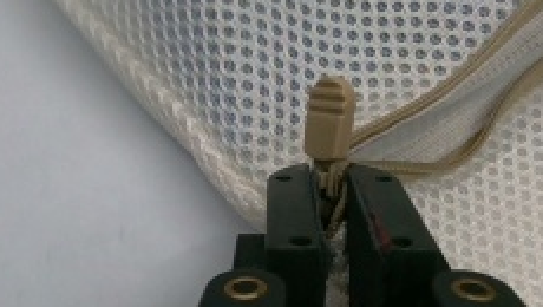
Operator: Give me the range from the camera to the point at [105, 100].
A) 25.0 centimeters B) 15.5 centimeters C) 9.6 centimeters D) 40.4 centimeters
Robot: B
Operator: What depth would a depth sensor at the camera report for the point at [76, 286]?
A) 24.2 centimeters B) 2.9 centimeters C) 11.9 centimeters D) 5.8 centimeters
Robot: C
Operator: What depth does the camera see the point at [404, 244] at?
A) 7.7 centimeters B) 4.1 centimeters
Robot: A
